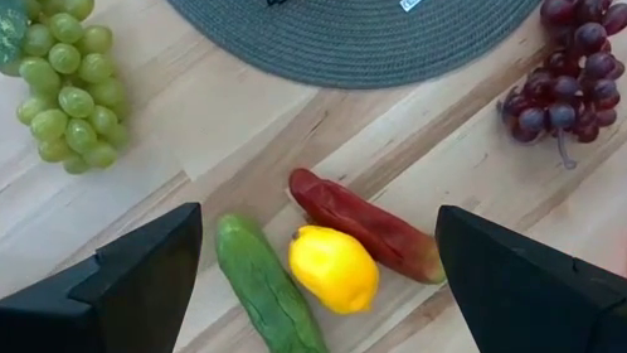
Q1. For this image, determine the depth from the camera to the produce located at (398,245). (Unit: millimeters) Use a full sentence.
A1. The camera sees the produce located at (398,245) at a depth of 273 millimeters.

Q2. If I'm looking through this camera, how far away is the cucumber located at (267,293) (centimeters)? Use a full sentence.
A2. Looking through the camera, the cucumber located at (267,293) is about 26 centimeters away.

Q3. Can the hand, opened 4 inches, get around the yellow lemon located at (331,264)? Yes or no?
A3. Yes

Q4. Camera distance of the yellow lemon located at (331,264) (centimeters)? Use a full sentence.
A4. The distance between the lens and the yellow lemon located at (331,264) is 26 centimeters.

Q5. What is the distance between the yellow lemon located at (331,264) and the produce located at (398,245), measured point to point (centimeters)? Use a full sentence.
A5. The distance from the yellow lemon located at (331,264) to the produce located at (398,245) is 5 centimeters.

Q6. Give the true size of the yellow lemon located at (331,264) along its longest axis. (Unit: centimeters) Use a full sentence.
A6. The true length of the yellow lemon located at (331,264), not its pixel size, is 6 centimeters.

